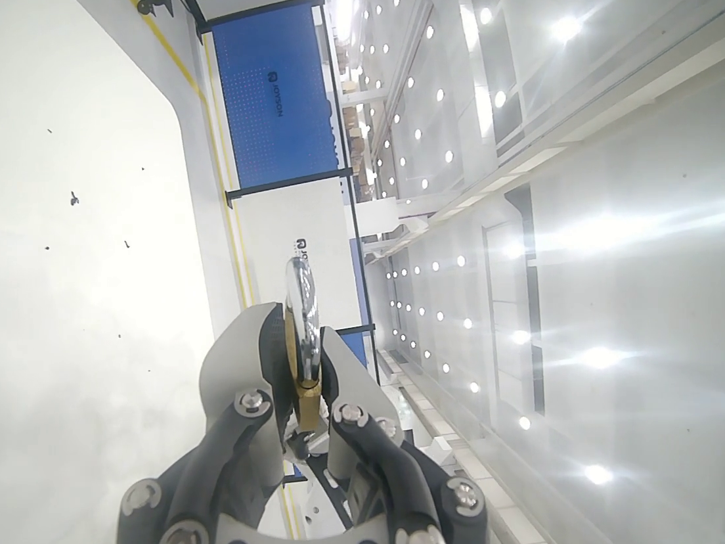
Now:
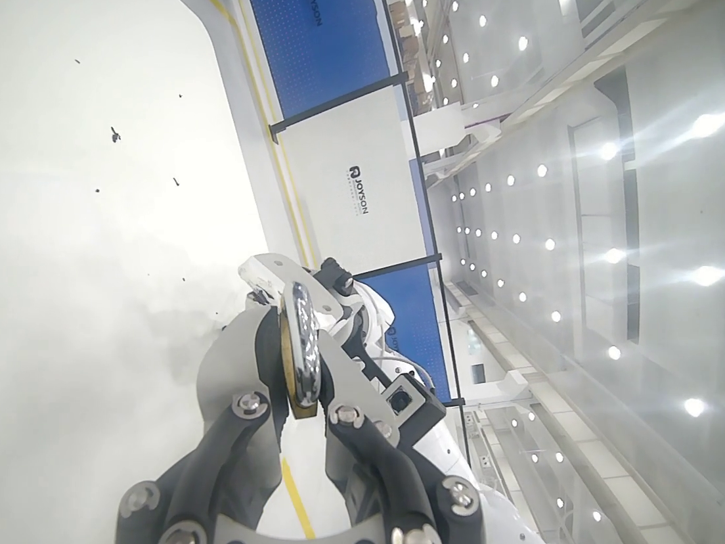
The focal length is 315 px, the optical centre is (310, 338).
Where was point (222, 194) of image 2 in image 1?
[171, 258]
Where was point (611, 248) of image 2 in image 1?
[517, 330]
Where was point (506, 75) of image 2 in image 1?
[434, 180]
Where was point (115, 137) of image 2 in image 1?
[74, 201]
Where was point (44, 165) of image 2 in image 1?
[0, 222]
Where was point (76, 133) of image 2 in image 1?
[36, 195]
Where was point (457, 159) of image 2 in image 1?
[391, 243]
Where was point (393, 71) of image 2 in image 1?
[340, 165]
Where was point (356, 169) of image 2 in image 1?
[302, 241]
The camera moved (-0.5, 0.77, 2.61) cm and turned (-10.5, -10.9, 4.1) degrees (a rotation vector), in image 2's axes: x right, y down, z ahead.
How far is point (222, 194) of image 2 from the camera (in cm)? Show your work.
Same point in image 1: (171, 258)
Lens distortion: small
Corrected for the turn = (171, 258) rotated by (10.5, 10.9, -4.1) degrees = (225, 209)
Shift in y = 209 − 194 = 15 px
Pixels from centre = 209 − 338 = -129 px
Depth = (focal length × move down − pixels from centre × move ahead) / shift = (315 × 0.77 − (-129) × 2.61) / 15 = (242.55 − (-336.69)) / 15 = 579.24 / 15 = 38.6 cm
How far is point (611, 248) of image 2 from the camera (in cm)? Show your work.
Same point in image 1: (517, 330)
Lens distortion: too large to triangulate
Depth ≈ 372.2 cm
